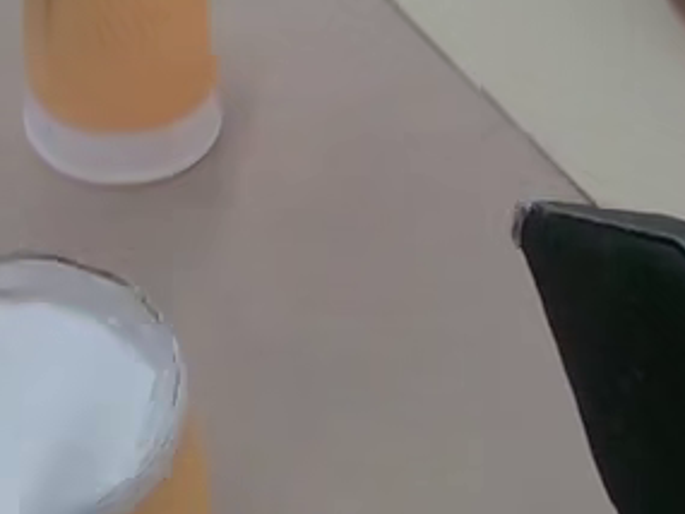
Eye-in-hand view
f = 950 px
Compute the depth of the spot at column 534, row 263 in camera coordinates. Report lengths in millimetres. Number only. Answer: 104
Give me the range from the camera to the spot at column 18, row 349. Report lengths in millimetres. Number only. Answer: 148
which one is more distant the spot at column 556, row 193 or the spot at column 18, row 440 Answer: spot at column 556, row 193
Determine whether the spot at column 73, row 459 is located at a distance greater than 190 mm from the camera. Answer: No.
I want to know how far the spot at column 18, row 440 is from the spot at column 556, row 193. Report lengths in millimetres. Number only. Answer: 232
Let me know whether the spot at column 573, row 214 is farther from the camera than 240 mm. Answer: No.
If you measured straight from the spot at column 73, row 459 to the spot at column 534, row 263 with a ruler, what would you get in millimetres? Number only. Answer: 73
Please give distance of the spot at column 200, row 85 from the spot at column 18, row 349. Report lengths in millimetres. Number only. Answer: 175
